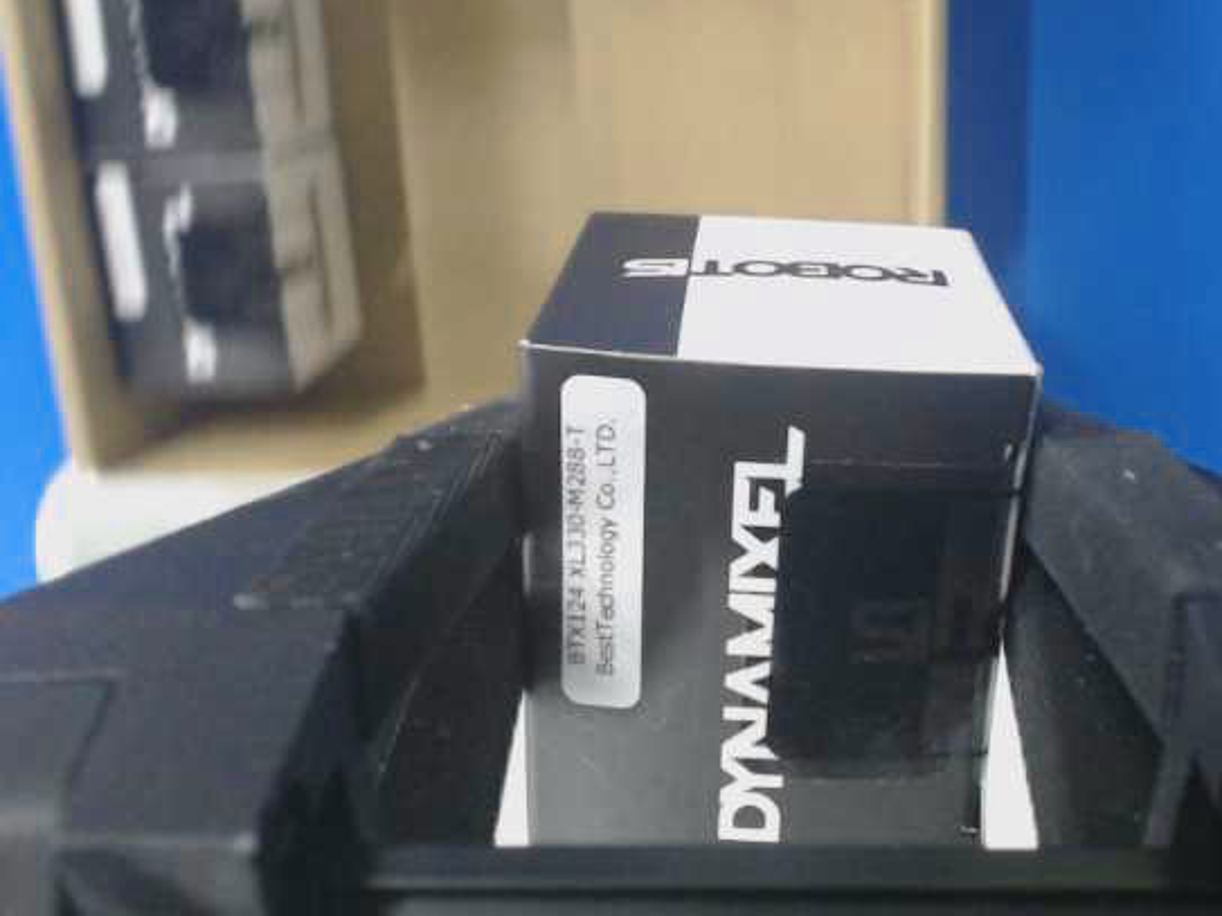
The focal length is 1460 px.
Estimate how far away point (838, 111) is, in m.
0.40
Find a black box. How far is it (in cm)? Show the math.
Location: (777, 410)
Endpoints: (532, 530), (1013, 530)
Span in the image = 1013 - 532 = 481 px
True span ≈ 4.5 cm
Depth = focal length * true span / span in the image = 1460 * 4.5 / 481 = 13.7 cm
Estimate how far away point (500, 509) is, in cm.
13.1
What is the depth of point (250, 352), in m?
0.38
